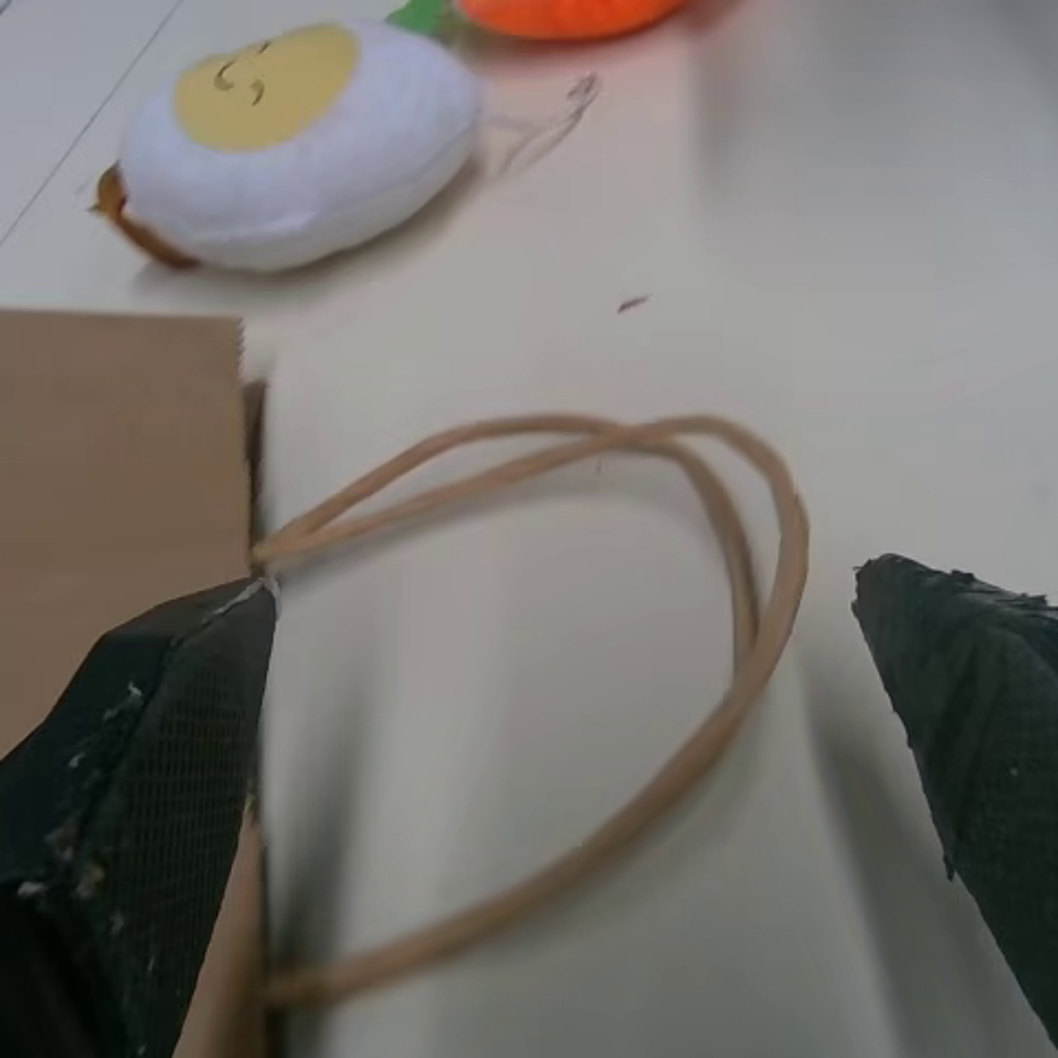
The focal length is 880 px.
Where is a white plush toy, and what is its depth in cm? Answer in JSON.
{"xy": [298, 144], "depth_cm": 19.4}
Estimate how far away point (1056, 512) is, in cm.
12.9
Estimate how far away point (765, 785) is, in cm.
11.8
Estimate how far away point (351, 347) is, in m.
0.203
